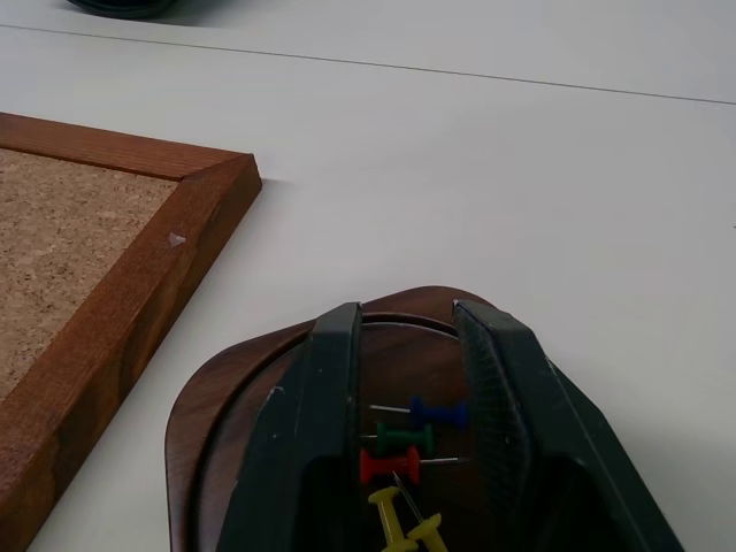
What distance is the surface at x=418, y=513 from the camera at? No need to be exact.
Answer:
10 cm from the camera.
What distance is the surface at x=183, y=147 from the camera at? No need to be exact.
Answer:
18 cm from the camera.
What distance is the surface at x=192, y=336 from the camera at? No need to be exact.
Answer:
14 cm from the camera.
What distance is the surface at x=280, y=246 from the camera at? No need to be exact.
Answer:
16 cm from the camera.
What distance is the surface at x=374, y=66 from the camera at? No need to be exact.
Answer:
24 cm from the camera.
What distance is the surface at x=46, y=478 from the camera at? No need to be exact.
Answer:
11 cm from the camera.
